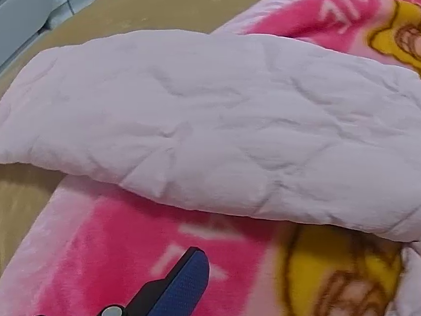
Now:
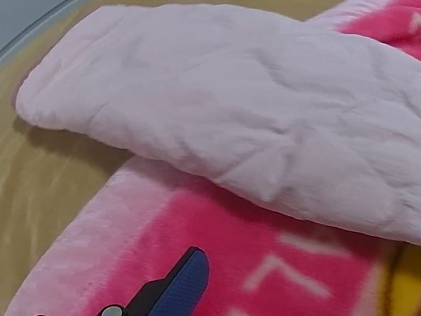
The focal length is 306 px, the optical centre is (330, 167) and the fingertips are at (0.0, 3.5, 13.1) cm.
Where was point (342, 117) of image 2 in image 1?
[223, 113]
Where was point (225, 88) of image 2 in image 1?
[123, 106]
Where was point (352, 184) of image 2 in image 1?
[224, 172]
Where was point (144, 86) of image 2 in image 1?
[65, 116]
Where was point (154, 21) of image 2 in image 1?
[77, 58]
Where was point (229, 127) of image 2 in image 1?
[121, 138]
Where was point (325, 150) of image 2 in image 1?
[201, 145]
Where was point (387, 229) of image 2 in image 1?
[262, 211]
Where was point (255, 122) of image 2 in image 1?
[143, 131]
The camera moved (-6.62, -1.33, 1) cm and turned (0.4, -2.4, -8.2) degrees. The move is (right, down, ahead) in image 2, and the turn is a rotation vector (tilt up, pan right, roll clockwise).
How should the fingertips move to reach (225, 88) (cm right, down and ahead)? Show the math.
In image 1: (123, 106)
Lens distortion: too large to triangulate
Estimated depth ≈ 17.1 cm
Right of the camera ≈ -6.3 cm
Down from the camera ≈ -4.7 cm
Offset = (right, down, depth) - fingertips = (-6.3, -4.7, 17.1) - (0.0, 3.5, 13.1) = (-6.3, -8.2, 4.0) cm
If I closed now, would that point be between the fingertips? no
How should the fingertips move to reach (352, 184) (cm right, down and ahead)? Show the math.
In image 1: (224, 172)
Lens distortion: small
Corrected for the turn = (224, 172) rotated by (-0.4, 2.4, 8.2) degrees = (238, 160)
Shift in x = 238 - 352 = -114 px
Pixels from centre = 238 - 330 = -92 px
Depth = (focal length * move right - pixels from centre * move ahead) / shift = (306 * (-6.62) - (-92) * 1) / (-114) = (-2025.72 - (-92)) / (-114) = -1933.72 / (-114) = 17.0 cm
Right of the camera = (x - centre x) * depth / focal length = (352 - 330) * 17.0 / 306 = 1.2 cm
Down from the camera = (y - centre y) * depth / focal length = (184 - 167) * 17.0 / 306 = 0.9 cm
Offset = (right, down, depth) - fingertips = (1.2, 0.9, 17.0) - (0.0, 3.5, 13.1) = (1.2, -2.6, 3.9) cm
If I closed now, would that point be between the fingertips? no
